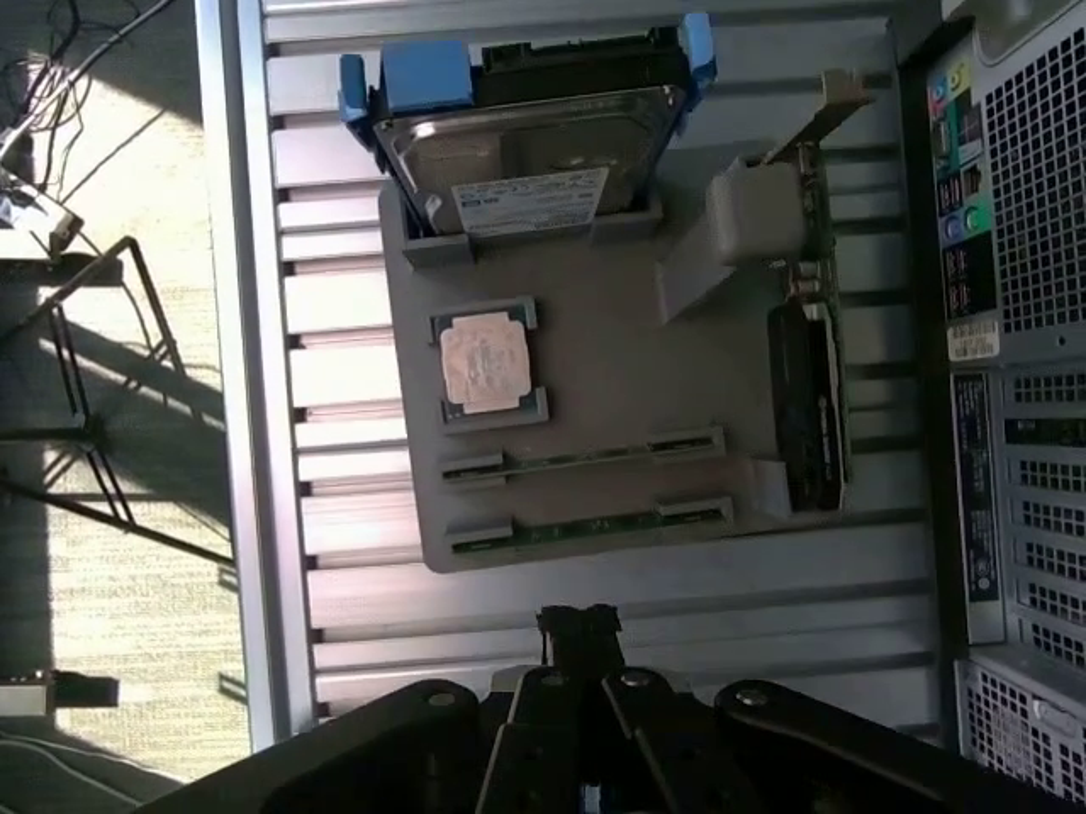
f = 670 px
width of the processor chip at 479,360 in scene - 4 cm.
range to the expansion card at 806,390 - 29 cm.
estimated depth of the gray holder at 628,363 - 35 cm.
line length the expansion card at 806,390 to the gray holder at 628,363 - 10 cm.
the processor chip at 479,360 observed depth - 34 cm.
